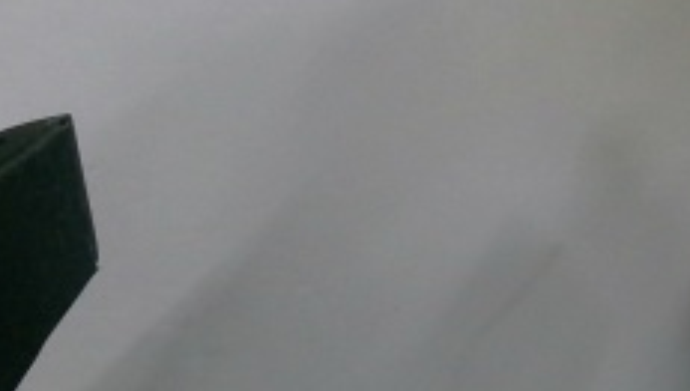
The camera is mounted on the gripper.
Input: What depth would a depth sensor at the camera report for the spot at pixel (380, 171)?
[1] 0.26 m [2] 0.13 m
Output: [2] 0.13 m
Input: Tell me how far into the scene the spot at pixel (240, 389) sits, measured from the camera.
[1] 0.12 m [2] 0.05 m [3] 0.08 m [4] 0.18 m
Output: [1] 0.12 m
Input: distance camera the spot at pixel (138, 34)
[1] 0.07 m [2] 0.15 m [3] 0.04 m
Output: [2] 0.15 m
